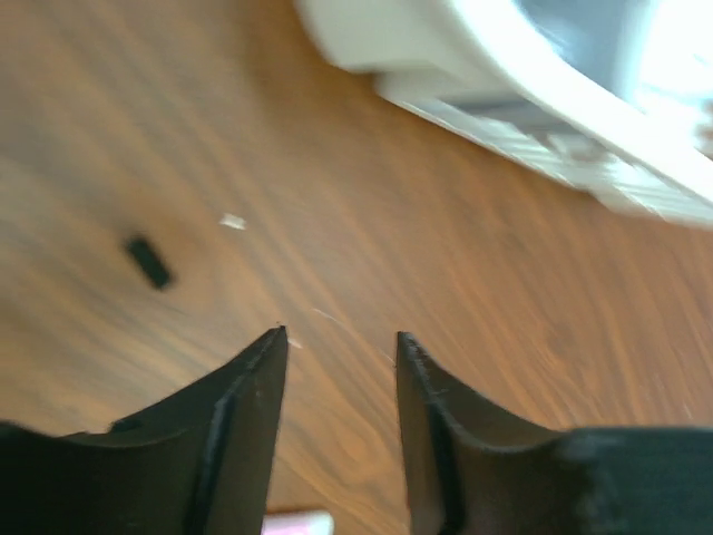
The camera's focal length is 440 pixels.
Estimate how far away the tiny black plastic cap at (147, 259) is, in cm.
23.4
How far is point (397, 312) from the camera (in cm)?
31.6
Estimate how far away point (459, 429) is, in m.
0.07
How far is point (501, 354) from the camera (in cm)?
37.0
